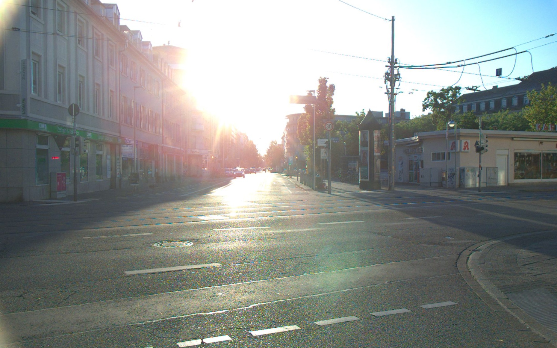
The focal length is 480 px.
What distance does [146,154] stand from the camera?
4605 cm

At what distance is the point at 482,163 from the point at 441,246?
21.7 metres

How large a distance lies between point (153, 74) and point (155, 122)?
457 centimetres

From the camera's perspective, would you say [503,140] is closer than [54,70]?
No

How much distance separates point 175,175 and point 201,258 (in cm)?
5262

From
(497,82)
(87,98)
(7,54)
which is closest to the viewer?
(7,54)

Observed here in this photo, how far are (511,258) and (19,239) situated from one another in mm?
9447

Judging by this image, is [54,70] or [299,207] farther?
[54,70]

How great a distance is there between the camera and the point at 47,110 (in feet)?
84.0

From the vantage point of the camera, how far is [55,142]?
26.4m

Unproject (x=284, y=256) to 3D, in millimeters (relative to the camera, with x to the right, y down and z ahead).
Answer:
(108, 1361, 8414)

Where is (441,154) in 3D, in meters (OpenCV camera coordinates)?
(12.42, -1.42, 36.68)

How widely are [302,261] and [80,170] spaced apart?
2525 cm

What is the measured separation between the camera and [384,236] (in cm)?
1057

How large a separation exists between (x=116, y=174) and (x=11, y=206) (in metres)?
16.4

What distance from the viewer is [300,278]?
7.02m

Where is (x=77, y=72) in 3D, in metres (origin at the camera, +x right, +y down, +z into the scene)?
(-12.21, -5.85, 29.54)

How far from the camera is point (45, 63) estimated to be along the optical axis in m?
25.3

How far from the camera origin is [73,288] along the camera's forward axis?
6194 millimetres

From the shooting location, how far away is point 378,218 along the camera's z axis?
14.0 m

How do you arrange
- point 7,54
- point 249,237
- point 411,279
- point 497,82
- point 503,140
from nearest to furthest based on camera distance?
point 411,279
point 249,237
point 7,54
point 497,82
point 503,140

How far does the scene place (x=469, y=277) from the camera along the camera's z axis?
6.93m
